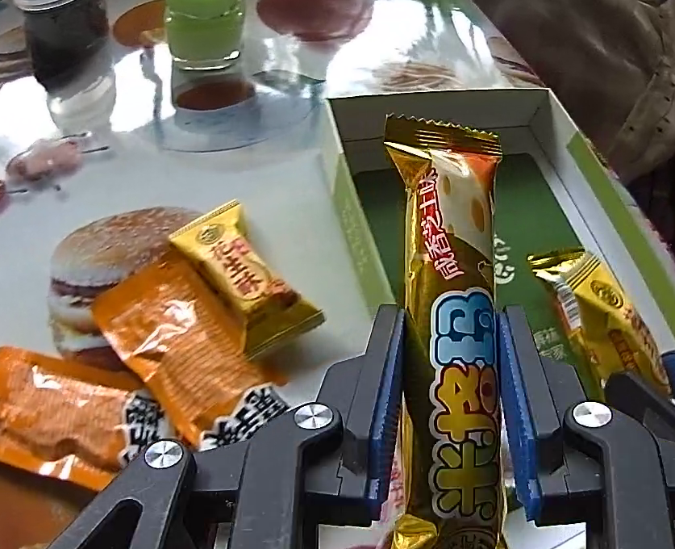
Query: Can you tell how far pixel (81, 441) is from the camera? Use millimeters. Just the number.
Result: 179
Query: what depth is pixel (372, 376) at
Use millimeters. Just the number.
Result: 95
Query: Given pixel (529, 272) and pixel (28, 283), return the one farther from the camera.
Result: pixel (529, 272)
